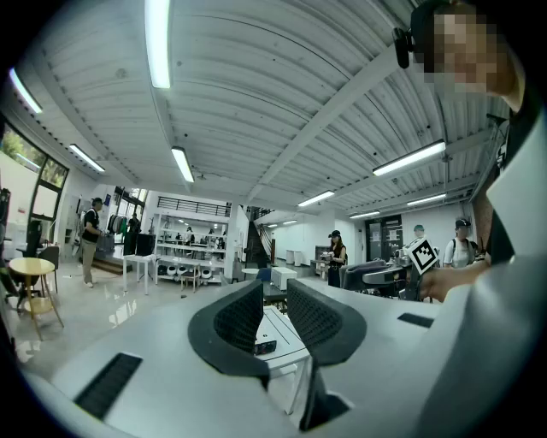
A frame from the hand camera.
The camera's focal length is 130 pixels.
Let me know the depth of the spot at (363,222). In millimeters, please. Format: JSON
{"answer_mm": 5267}

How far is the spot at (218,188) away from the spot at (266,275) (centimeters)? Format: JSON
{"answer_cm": 314.0}

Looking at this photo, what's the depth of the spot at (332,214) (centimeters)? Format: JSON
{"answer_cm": 505.1}

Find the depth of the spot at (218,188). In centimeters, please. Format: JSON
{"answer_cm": 401.5}

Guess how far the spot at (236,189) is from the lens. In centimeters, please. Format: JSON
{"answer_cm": 407.4}

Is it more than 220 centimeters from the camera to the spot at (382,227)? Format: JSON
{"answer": true}

